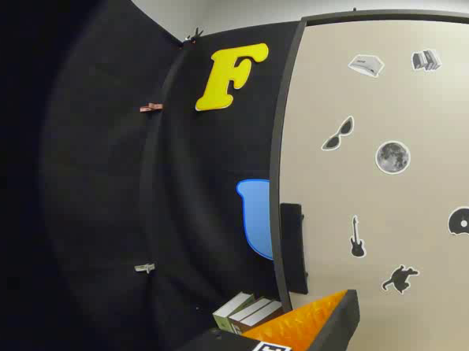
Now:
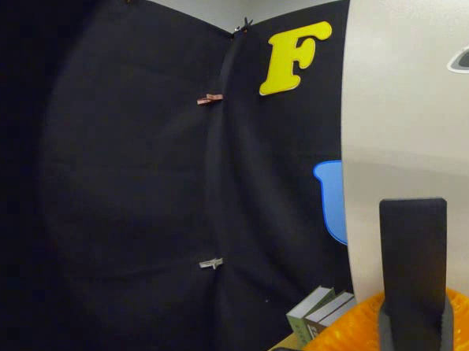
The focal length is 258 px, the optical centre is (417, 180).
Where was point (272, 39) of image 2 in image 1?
[215, 55]
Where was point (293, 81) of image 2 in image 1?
[226, 100]
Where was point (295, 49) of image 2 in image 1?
[233, 69]
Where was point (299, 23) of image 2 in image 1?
[242, 41]
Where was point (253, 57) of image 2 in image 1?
[194, 70]
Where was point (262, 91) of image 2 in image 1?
[198, 106]
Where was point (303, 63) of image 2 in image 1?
[238, 83]
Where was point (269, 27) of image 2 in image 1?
[215, 42]
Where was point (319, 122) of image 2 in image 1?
[241, 143]
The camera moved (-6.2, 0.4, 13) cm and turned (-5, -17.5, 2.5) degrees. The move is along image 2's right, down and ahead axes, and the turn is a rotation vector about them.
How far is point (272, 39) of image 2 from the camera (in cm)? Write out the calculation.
Same point in image 1: (215, 55)
Lens distortion: too large to triangulate
Depth ≈ 65.7 cm
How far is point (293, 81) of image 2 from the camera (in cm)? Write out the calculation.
Same point in image 1: (226, 100)
Lens distortion: too large to triangulate
Depth ≈ 66.0 cm
